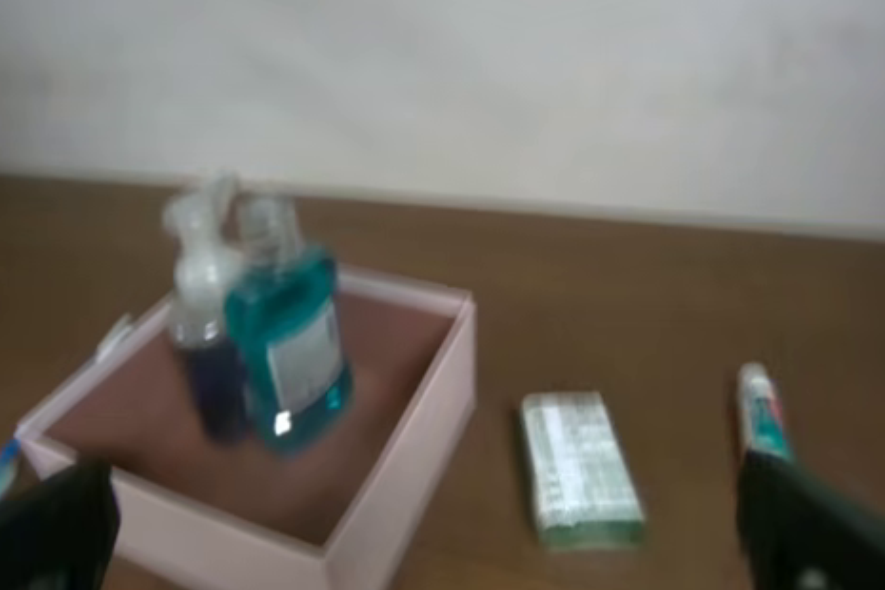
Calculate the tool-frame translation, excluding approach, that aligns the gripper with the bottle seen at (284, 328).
The gripper should go 76 mm to the left and 114 mm down.
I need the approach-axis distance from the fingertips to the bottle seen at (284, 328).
240 mm along the approach axis.
